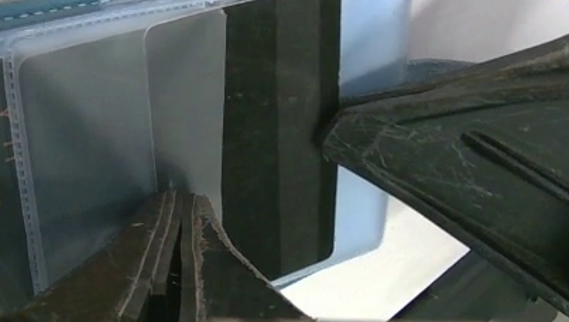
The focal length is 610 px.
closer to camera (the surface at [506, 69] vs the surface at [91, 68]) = surface at [91, 68]
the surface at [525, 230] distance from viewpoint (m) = 0.165
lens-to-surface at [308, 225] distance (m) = 0.190
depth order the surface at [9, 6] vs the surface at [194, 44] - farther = surface at [194, 44]
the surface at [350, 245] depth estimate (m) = 0.210
